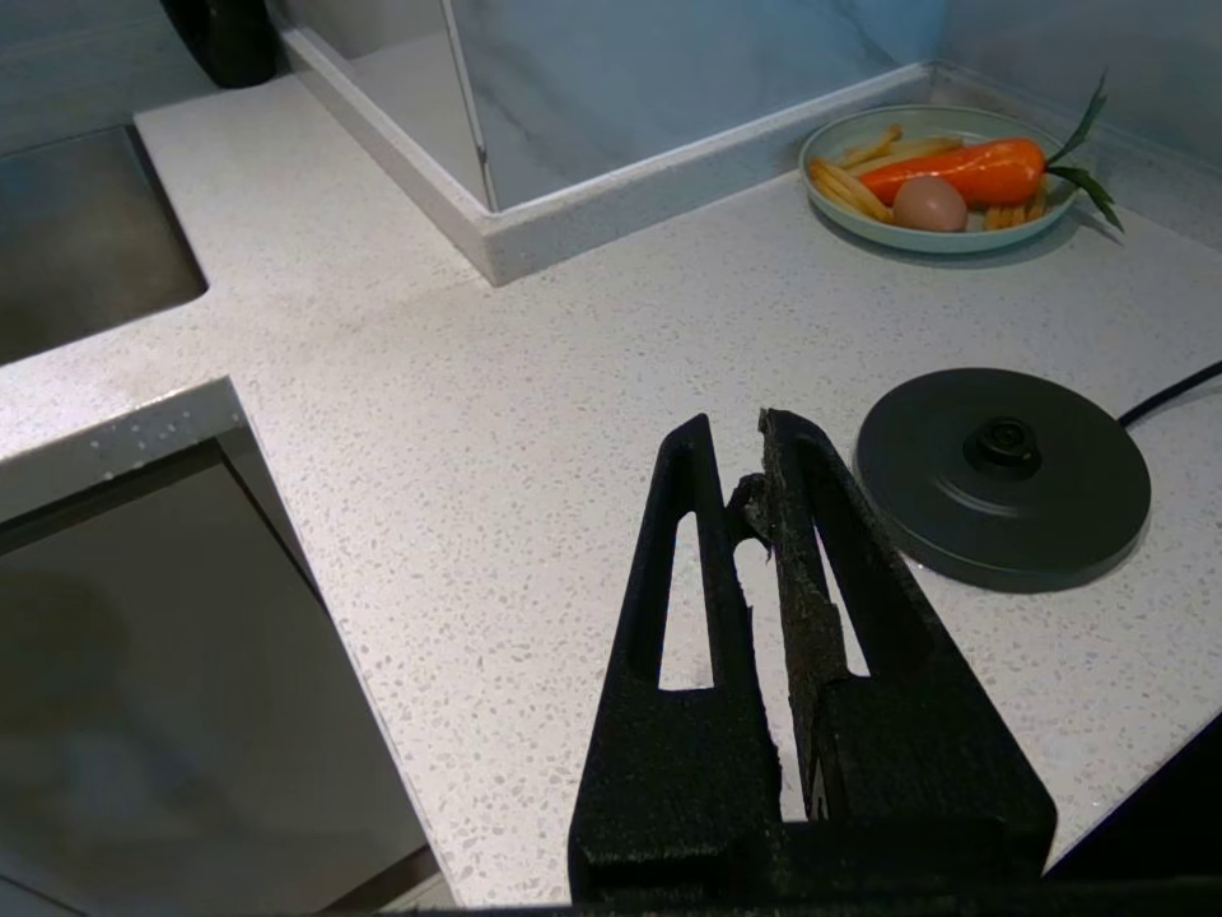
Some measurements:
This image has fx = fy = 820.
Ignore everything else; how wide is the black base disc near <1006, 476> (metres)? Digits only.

0.133

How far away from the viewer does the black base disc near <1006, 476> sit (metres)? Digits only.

0.375

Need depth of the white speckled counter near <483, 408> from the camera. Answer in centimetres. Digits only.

45.3

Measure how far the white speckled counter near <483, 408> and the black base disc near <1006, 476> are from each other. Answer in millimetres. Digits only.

275

